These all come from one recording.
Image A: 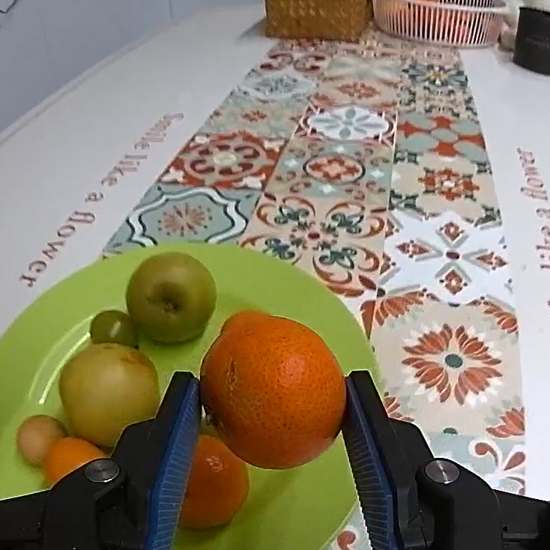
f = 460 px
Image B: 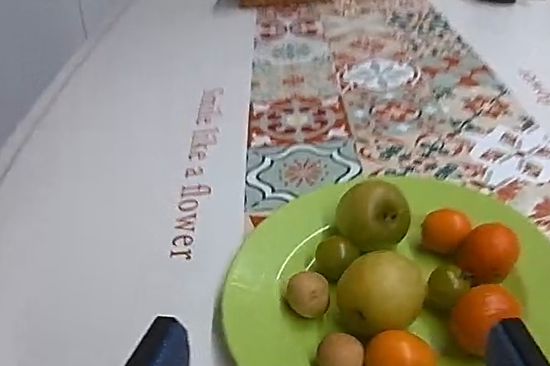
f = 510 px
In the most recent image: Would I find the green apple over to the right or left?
right

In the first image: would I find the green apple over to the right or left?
left

